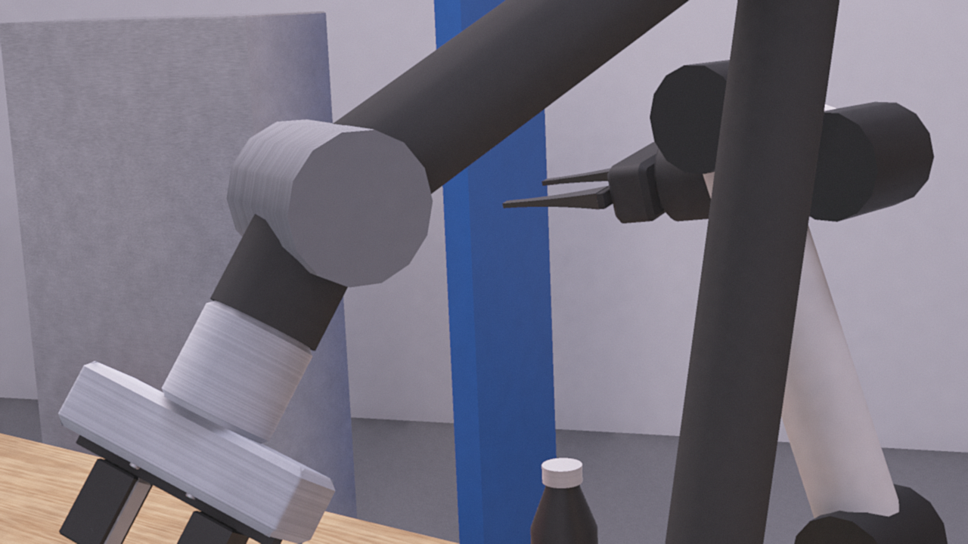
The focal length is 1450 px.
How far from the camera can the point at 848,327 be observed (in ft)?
14.351

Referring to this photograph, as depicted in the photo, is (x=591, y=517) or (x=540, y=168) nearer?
(x=591, y=517)

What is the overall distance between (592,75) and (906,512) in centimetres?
352.7

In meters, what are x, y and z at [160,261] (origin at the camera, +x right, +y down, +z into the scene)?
(-0.770, -0.026, 3.466)

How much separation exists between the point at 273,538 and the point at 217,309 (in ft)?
0.366

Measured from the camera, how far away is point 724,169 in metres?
0.839

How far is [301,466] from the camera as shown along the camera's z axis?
67.6cm

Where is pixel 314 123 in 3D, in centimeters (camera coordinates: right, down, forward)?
(-8.6, -7.5, 73.3)

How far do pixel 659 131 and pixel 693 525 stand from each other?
0.318m

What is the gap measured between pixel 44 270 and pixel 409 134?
126.84 inches

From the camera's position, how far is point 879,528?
3.264 ft

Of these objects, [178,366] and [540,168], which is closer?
[178,366]

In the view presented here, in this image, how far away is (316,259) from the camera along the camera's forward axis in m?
0.683

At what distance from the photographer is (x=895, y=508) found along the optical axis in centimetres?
101.9

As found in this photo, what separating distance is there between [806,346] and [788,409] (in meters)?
0.048

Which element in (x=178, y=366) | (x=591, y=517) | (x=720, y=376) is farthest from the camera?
(x=591, y=517)

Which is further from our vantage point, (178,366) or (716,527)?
(716,527)

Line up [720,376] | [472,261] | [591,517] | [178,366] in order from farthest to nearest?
[472,261], [591,517], [720,376], [178,366]

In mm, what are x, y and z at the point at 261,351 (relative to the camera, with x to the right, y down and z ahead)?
(-105, 38, 687)

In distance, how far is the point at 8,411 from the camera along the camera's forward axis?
204.93 inches

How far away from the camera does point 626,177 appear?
1095 millimetres

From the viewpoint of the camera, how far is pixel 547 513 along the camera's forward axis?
3.542 feet

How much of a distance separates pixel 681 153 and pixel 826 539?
0.945 ft
